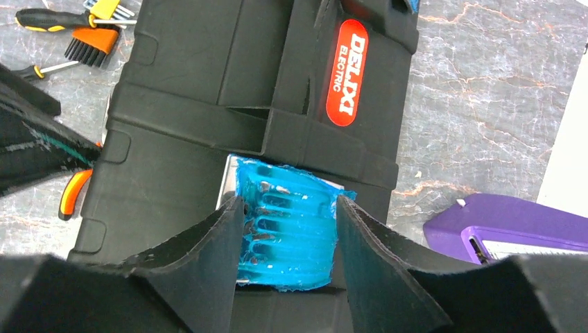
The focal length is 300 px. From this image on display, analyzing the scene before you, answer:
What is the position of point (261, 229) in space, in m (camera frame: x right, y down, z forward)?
(-0.016, 0.032, 0.156)

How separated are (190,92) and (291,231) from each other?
102 millimetres

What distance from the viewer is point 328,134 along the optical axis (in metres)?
0.184

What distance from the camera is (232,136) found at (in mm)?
180

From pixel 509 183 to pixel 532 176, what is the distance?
4.1cm

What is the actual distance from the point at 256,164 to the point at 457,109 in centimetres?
39.0

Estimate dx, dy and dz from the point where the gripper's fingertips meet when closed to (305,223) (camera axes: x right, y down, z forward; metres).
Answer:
(0.008, 0.014, 0.018)

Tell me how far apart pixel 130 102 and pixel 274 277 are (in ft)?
0.409

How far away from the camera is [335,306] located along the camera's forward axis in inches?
7.38

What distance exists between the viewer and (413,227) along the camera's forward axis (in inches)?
16.11

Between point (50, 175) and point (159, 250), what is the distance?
0.131 metres

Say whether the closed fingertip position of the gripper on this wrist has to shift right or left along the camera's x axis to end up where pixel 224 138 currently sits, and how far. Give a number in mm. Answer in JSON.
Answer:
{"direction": "left", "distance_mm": 39}

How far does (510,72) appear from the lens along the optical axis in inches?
17.88

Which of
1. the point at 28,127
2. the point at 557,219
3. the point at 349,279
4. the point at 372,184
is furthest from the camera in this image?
the point at 557,219

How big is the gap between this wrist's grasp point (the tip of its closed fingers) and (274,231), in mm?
21

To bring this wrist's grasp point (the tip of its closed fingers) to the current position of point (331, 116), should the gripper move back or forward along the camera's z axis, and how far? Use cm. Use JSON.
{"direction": "forward", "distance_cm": 4.8}

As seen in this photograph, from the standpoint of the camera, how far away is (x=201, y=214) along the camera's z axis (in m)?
0.176

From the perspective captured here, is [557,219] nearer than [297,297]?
No

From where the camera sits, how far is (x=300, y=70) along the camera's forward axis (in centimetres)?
18.2

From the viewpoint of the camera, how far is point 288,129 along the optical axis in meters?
0.169

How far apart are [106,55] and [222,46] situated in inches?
10.92

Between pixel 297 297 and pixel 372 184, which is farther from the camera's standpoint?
pixel 372 184

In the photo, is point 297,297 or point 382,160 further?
point 382,160

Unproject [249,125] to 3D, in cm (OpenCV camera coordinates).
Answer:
(-2.6, -2.6, 18.3)

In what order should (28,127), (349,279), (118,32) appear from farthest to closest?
(118,32) → (28,127) → (349,279)

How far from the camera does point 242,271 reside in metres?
0.151

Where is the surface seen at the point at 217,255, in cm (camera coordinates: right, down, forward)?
(-2.4, 2.8, 9.5)
